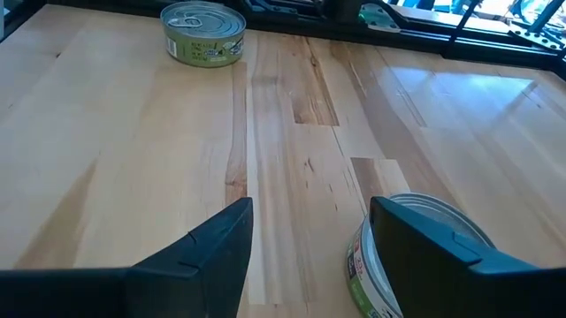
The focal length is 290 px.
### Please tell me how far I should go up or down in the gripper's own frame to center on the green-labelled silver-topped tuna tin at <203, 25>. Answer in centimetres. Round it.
8 up

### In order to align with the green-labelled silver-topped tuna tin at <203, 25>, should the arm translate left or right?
left

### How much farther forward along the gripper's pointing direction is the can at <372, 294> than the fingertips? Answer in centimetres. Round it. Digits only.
2

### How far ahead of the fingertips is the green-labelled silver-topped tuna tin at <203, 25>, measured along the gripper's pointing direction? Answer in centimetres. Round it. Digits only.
24

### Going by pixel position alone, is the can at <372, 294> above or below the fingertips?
Below.

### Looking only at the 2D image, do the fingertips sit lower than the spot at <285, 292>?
Nope.

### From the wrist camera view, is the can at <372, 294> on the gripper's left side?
Nope.

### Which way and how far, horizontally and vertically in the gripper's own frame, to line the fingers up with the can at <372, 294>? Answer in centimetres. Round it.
3 right, 6 down

